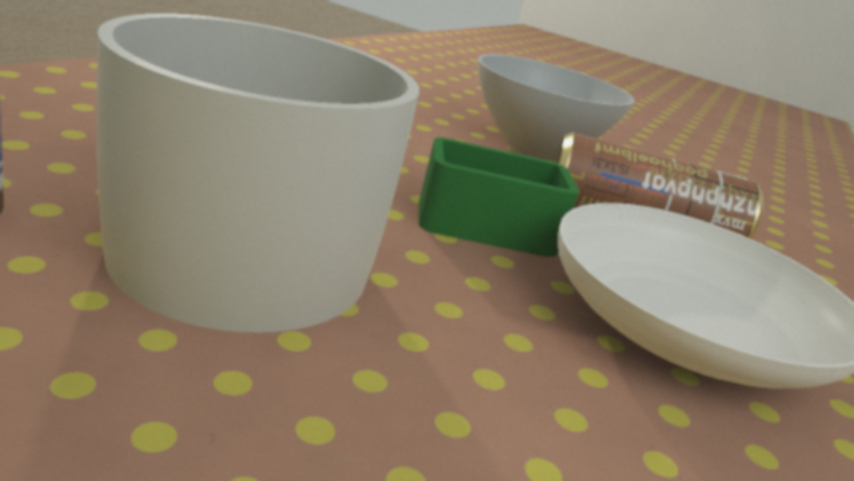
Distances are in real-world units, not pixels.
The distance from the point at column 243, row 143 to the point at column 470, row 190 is 17.6 centimetres.
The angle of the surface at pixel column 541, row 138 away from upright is 41°.
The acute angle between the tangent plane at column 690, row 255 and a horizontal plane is 40°.
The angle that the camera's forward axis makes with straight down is 65°.
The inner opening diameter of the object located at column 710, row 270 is 14.9 centimetres.
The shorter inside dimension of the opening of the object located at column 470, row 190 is 4.2 centimetres.
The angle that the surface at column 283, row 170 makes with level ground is 89°.
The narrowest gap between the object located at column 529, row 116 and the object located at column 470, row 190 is 10.4 centimetres.
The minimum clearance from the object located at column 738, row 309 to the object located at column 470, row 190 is 0.9 centimetres.
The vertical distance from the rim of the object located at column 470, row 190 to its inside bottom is 3.6 centimetres.
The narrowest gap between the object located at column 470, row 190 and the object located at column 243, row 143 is 5.3 centimetres.
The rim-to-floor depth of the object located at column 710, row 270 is 3.1 centimetres.
